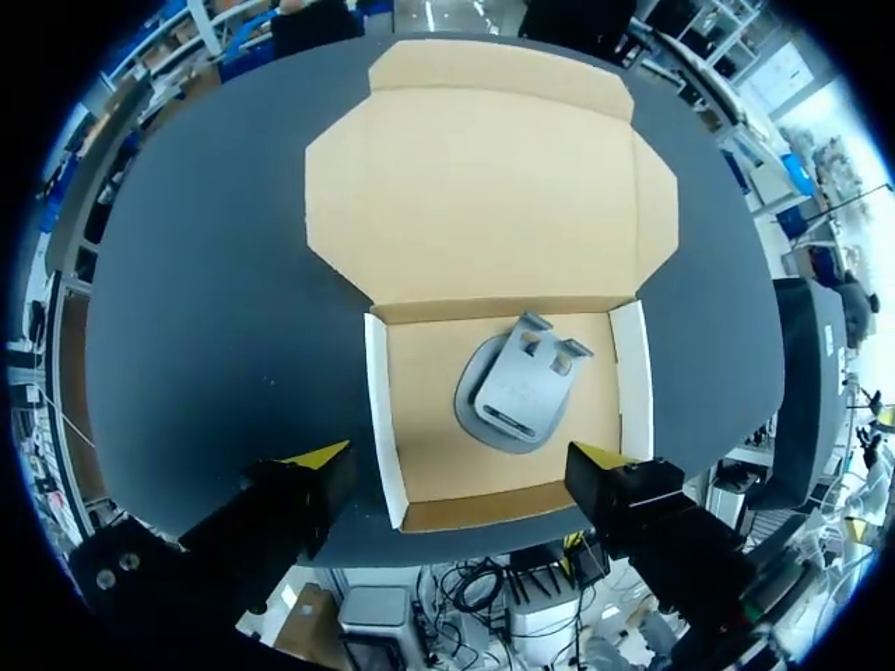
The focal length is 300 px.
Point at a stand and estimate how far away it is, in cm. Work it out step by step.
Pixel: (515, 394)
Opposite edges: (483, 444), (552, 328)
Size in pixels = √((552 − 483)² + (444 − 328)²) = 135 px
Physical size ≈ 10.1 cm
Distance from the camera = focal length × physical size / size in pixels = 300 × 10.1 / 135 = 22.4 cm
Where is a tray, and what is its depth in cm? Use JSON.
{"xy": [420, 420], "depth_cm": 21.1}
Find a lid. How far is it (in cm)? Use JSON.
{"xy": [488, 182], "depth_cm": 16.2}
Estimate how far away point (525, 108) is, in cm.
14.6
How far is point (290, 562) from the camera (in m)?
0.050
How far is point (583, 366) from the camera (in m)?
0.230
